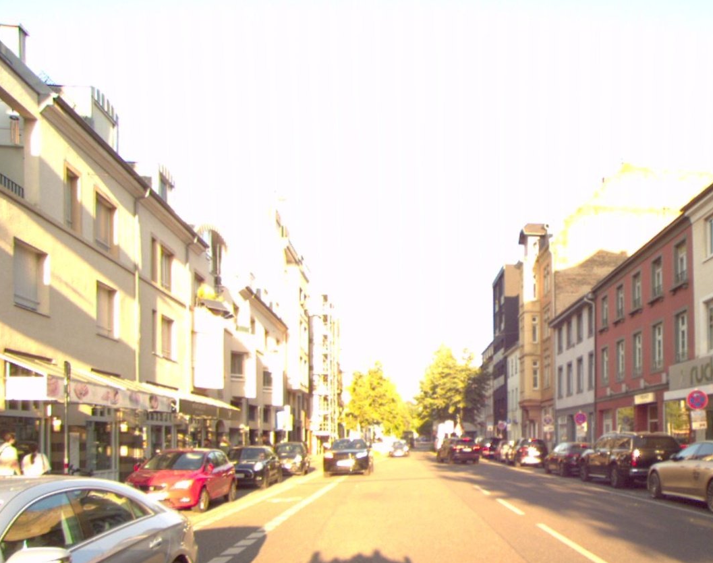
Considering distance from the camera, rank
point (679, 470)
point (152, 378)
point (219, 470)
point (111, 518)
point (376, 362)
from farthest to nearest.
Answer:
1. point (376, 362)
2. point (152, 378)
3. point (219, 470)
4. point (679, 470)
5. point (111, 518)

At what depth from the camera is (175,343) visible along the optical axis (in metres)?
27.4

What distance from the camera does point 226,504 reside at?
53.2 feet

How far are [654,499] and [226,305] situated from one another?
26299 millimetres

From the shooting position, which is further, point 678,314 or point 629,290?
point 629,290

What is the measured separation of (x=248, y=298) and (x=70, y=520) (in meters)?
36.0

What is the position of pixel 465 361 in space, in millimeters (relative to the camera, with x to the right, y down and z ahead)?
(10442, 7231, 57128)

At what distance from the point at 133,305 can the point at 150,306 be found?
1.44 metres

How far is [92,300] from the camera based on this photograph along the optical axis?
2092 centimetres

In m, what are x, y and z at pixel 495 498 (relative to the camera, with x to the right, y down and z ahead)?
(3.49, 5.36, 14.53)

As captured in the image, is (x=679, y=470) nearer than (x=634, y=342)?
Yes

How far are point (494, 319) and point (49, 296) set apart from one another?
58448 millimetres

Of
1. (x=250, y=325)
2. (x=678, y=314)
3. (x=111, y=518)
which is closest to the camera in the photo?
(x=111, y=518)

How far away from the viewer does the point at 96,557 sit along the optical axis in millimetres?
4040

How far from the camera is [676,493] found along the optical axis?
12101mm

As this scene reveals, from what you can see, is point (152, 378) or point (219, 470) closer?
point (219, 470)

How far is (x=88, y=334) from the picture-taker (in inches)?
803

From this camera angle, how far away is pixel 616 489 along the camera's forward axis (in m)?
16.7

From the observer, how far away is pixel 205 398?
2986 cm

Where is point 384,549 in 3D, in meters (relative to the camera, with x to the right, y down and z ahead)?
(0.38, 3.81, 8.40)

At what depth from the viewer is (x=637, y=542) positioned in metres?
8.01

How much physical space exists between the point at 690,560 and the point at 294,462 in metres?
22.5

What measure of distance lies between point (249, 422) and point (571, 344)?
68.2 feet
